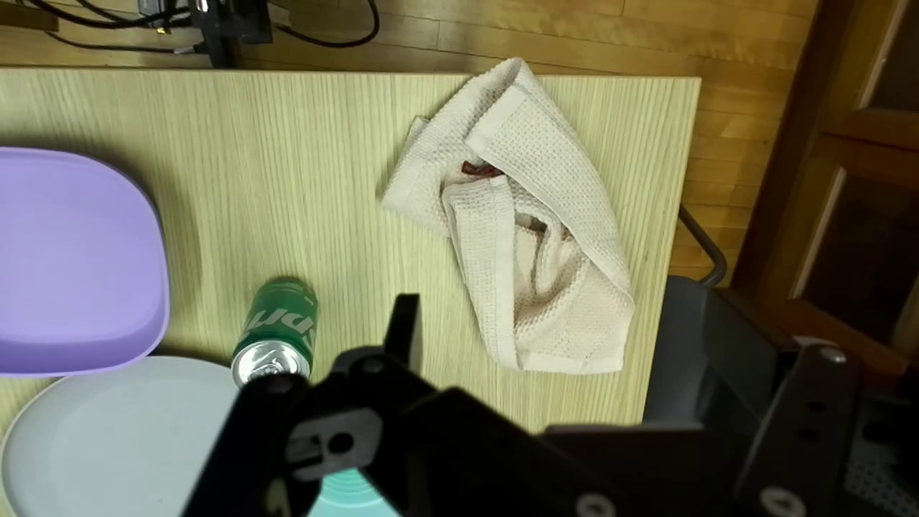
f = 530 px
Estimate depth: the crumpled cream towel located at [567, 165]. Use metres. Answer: 0.463m.
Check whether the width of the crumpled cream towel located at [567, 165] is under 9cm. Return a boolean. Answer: False
